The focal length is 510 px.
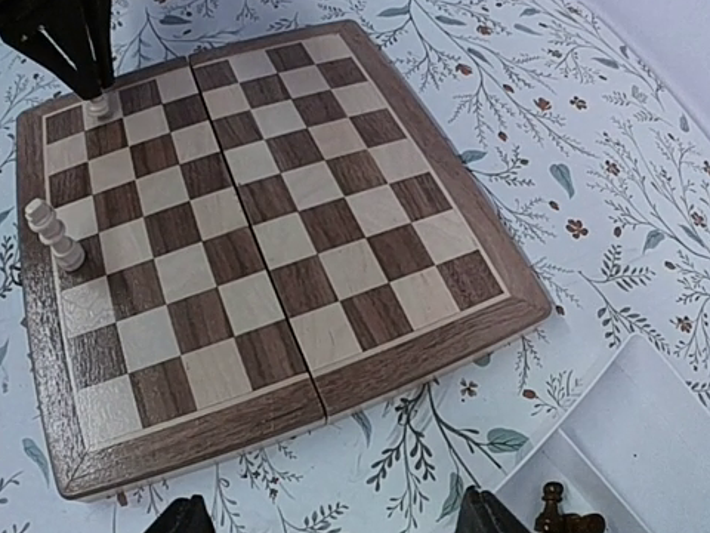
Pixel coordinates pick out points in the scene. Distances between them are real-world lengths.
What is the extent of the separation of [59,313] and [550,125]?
0.382 meters

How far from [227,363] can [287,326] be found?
1.44 inches

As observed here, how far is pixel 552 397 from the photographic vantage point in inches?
10.87

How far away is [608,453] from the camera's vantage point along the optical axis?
0.259 m

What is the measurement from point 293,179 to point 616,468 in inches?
10.31

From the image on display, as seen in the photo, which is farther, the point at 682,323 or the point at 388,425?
the point at 682,323

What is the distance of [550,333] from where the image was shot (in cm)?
29.6

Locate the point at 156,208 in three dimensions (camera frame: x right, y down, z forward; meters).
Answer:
(-0.119, -0.035, 0.284)

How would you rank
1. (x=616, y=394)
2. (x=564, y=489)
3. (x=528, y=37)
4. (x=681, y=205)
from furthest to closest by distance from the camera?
(x=528, y=37)
(x=681, y=205)
(x=616, y=394)
(x=564, y=489)

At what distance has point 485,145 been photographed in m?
0.366

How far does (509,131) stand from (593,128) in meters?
0.086

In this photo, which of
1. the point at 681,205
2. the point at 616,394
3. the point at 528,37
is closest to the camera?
the point at 616,394

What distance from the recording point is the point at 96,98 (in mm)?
313

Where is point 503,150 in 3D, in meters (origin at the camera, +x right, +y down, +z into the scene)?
(0.113, -0.087, 0.365)

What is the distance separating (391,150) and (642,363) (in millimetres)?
207

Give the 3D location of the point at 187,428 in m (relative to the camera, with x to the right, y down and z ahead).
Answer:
(-0.080, 0.079, 0.226)

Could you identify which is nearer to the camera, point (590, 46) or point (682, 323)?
point (682, 323)

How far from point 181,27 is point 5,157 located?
198mm

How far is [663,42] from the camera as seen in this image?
44.6cm

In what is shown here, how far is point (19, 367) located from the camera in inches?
9.92

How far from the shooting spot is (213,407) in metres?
0.233

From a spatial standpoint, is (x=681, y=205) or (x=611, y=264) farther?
(x=681, y=205)

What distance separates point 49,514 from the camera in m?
0.216
